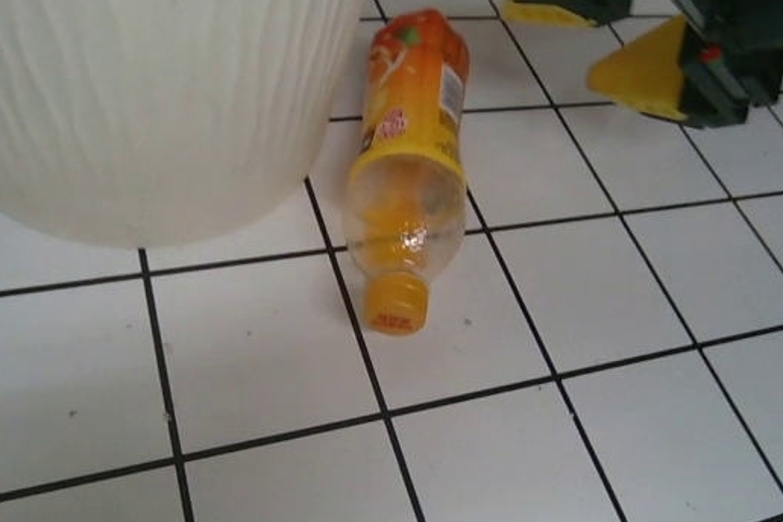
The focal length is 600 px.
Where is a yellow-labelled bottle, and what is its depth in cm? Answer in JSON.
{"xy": [407, 182], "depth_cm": 29.9}
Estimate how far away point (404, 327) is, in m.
0.28
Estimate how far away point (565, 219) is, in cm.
38.0
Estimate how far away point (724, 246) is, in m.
0.40
